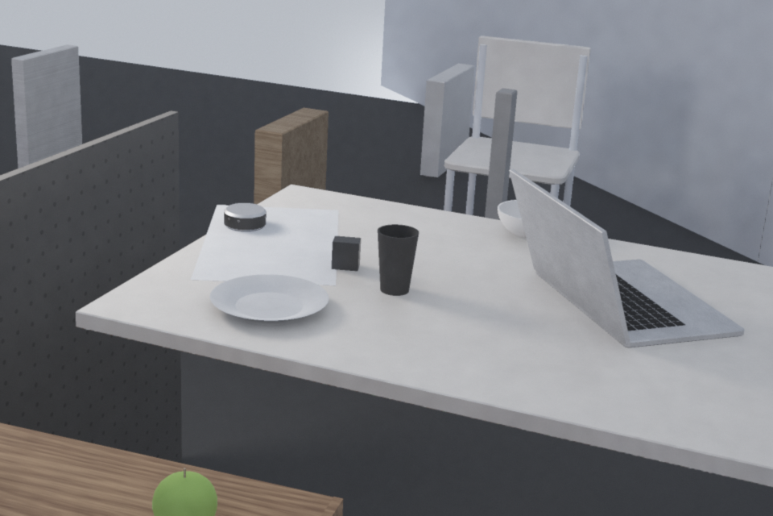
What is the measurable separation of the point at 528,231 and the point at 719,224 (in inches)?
116.26

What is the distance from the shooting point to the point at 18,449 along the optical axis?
51.54 inches

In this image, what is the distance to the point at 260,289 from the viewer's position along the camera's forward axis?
199.2 centimetres

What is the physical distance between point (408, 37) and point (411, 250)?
5184mm

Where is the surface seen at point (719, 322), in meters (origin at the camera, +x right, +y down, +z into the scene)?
(0.568, 0.111, 1.951)

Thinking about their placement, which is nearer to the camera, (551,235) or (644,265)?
(551,235)

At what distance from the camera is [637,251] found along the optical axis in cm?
230.4

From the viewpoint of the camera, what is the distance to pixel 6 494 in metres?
1.22

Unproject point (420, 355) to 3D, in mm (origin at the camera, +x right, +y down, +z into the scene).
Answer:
(54, 153, 1793)

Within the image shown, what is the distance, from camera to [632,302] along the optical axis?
2.01m

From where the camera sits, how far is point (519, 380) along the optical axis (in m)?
1.73

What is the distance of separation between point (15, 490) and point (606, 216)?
13.551 ft

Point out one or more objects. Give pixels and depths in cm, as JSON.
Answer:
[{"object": "can", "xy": [245, 217], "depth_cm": 226.8}, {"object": "block", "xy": [345, 253], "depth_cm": 210.3}]

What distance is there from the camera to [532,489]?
9.657ft

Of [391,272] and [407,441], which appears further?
[407,441]

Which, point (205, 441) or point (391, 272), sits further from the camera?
point (205, 441)

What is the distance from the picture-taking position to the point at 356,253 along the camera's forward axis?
2.10 m

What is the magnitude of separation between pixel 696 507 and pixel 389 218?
117.0 cm
